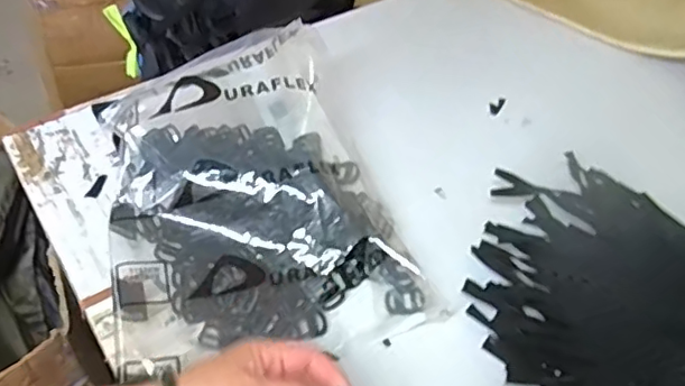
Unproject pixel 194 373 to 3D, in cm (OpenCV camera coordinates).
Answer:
(-9.4, 11.4, 40.2)

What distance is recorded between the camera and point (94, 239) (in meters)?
0.624

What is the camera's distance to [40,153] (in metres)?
0.690

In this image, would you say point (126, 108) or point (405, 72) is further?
point (405, 72)

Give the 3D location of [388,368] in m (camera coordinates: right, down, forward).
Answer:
(0.039, 0.151, 0.550)

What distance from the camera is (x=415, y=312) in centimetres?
57.3

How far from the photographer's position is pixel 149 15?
3.495 feet

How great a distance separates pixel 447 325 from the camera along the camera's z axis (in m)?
0.576

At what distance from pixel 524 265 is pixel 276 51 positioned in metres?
0.323

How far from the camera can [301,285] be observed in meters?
0.571

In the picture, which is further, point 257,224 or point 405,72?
point 405,72

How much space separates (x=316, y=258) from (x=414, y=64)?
35.7 cm

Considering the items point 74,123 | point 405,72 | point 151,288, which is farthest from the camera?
point 405,72

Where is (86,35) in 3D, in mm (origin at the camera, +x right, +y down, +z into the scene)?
(-514, -317, 1259)

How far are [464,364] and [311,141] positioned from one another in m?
0.283

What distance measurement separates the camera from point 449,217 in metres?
0.664

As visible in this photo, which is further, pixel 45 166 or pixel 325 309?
pixel 45 166

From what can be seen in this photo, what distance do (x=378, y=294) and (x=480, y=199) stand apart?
0.554ft

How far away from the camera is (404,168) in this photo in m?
0.705

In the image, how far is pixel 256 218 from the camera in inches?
23.00

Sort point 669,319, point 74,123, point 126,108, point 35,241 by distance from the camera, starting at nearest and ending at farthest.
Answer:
1. point 669,319
2. point 126,108
3. point 74,123
4. point 35,241

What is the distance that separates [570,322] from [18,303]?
32.35 inches

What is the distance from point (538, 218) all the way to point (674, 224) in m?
0.127
